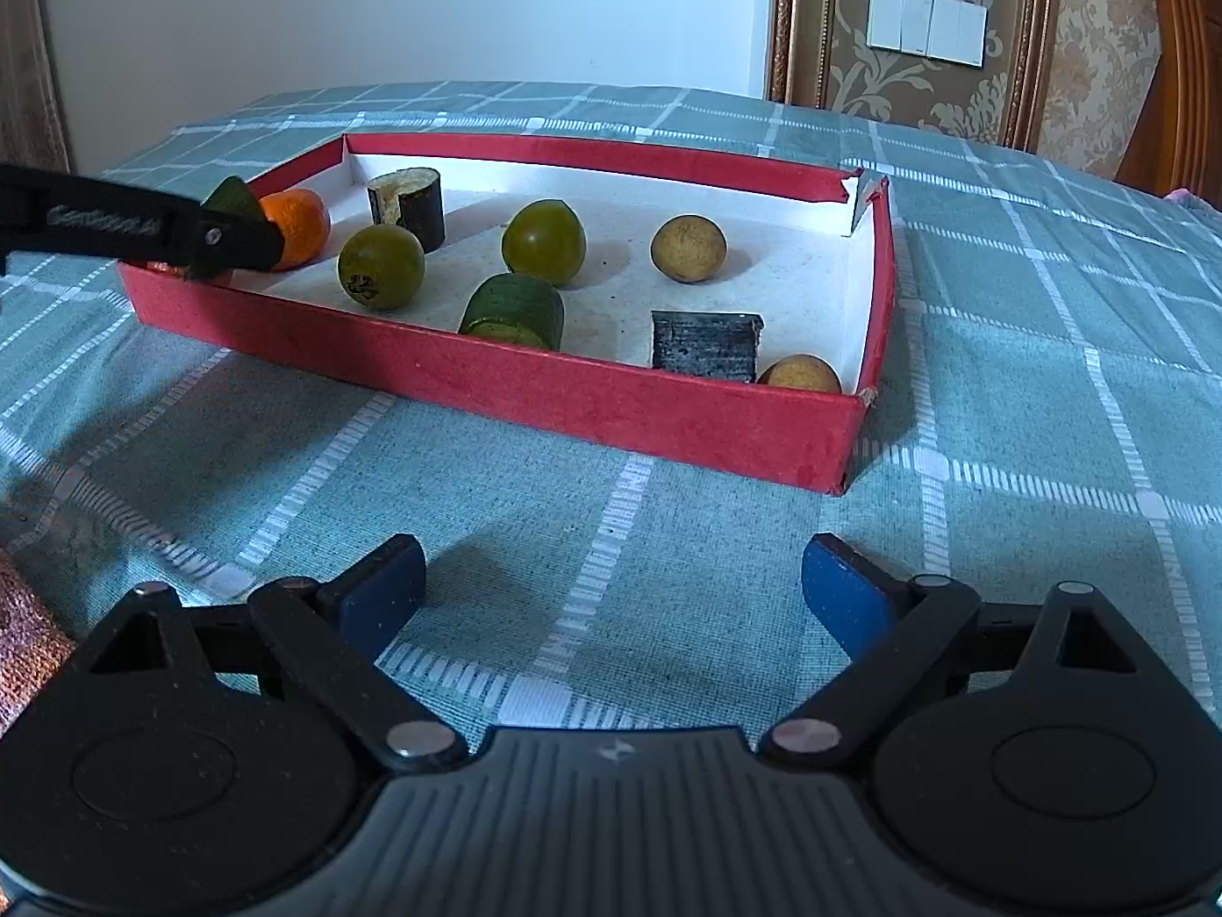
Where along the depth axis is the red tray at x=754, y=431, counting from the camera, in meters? 0.169 meters
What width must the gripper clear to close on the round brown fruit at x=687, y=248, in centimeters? 2.9 centimeters
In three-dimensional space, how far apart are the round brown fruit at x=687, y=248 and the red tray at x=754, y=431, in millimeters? 110 millimeters
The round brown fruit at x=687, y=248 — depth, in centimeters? 25.6 centimeters
